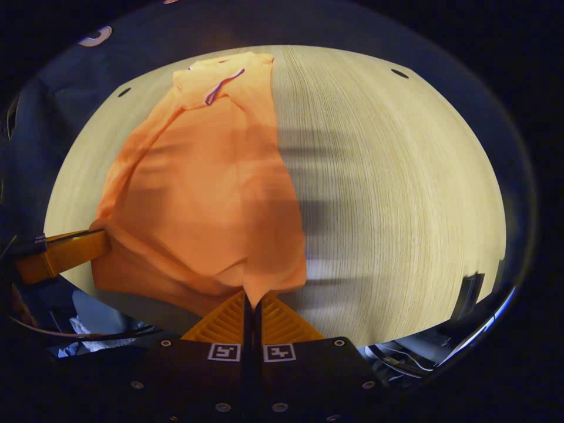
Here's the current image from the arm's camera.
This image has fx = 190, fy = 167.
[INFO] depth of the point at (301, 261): 16.0 centimeters
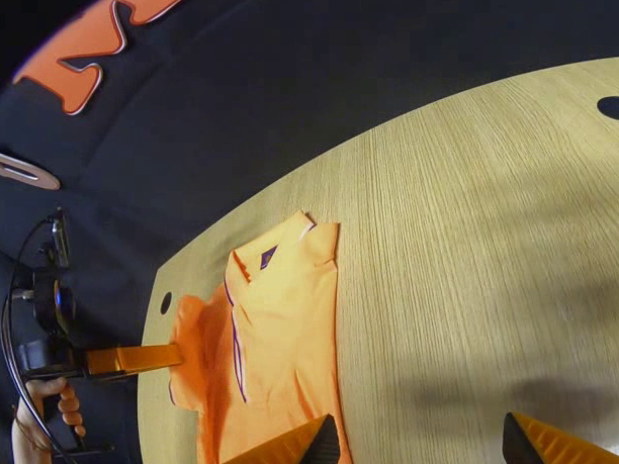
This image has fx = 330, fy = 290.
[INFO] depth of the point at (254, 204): 58.1 centimeters
